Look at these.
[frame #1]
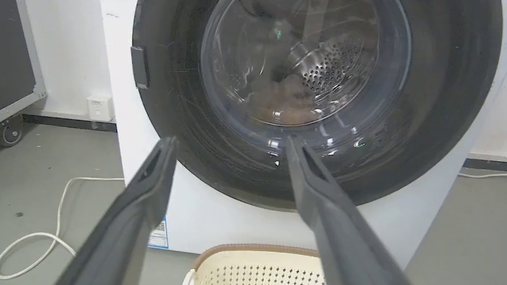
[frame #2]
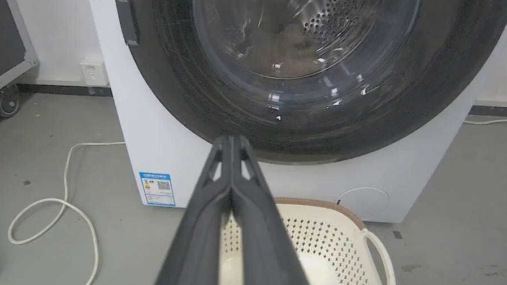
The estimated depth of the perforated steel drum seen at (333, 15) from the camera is 41.6 centimetres.
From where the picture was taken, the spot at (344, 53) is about 44.6 centimetres away.
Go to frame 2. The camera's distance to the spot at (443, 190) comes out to 78.8 centimetres.
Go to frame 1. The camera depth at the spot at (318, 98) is 48.1 centimetres.
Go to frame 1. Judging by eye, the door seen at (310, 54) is 44.6 centimetres from the camera.
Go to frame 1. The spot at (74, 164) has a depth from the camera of 93.2 centimetres.
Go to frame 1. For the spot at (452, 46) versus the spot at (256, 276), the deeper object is the spot at (256, 276).
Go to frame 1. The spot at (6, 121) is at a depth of 94.4 centimetres.
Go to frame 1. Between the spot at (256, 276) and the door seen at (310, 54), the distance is 43.1 centimetres.
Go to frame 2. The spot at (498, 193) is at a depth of 78.7 centimetres.
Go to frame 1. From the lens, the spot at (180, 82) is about 42.0 centimetres away.
